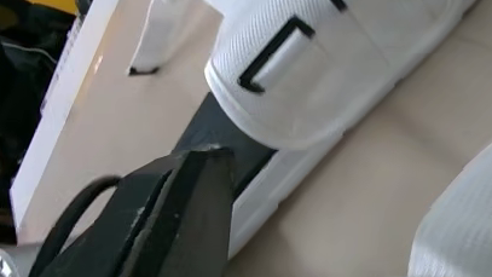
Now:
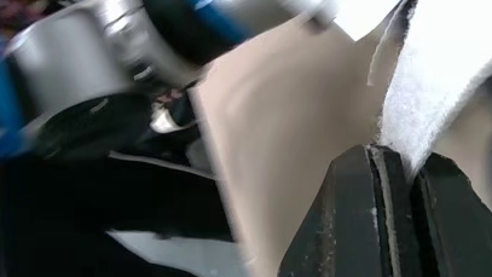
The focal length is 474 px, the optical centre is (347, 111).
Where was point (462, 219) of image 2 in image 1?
on the gripper
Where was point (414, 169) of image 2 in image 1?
moved
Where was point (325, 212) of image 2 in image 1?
on the gripper
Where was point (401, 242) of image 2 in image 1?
on the gripper
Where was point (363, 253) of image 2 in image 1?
on the gripper
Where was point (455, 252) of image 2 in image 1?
on the gripper
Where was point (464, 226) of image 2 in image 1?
on the gripper
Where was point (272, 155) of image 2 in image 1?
out of view
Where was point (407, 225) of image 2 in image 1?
on the gripper
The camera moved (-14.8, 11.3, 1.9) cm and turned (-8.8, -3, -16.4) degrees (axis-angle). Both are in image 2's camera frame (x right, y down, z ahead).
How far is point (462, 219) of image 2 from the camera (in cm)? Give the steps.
In image 1: it moves with the camera, so can't triangulate
Estimated depth ≈ 6.7 cm
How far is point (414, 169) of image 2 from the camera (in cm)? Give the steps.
In image 1: it moved, so can't triangulate
Estimated depth ≈ 7.5 cm
